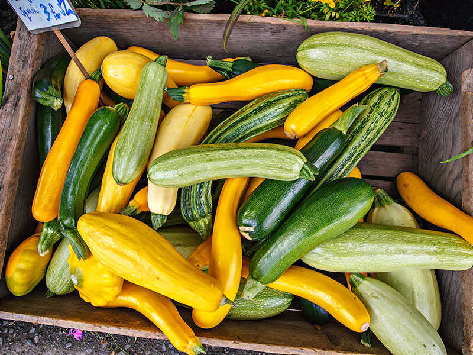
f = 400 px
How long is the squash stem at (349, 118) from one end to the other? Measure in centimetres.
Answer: It's 4.7 cm long.
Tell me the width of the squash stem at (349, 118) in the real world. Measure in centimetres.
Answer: That'd be about 1.7 cm.
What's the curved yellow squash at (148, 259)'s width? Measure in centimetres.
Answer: Roughly 6.0 cm.
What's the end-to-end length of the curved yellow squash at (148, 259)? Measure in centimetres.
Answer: Roughly 18.2 cm.
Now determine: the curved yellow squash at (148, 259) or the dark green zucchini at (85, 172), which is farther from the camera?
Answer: That's the dark green zucchini.
